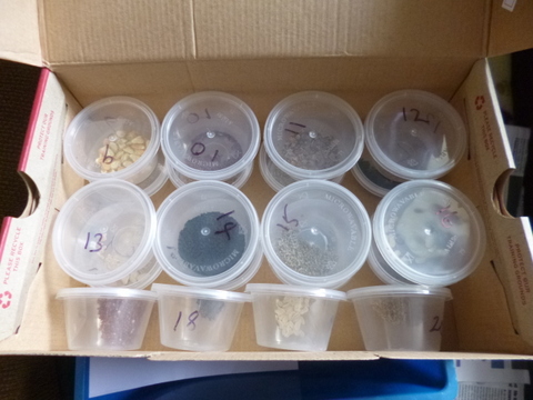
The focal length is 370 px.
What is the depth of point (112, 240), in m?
0.263
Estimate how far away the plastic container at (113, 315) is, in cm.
29.1
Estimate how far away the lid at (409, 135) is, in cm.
30.7
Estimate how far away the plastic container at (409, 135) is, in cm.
30.7
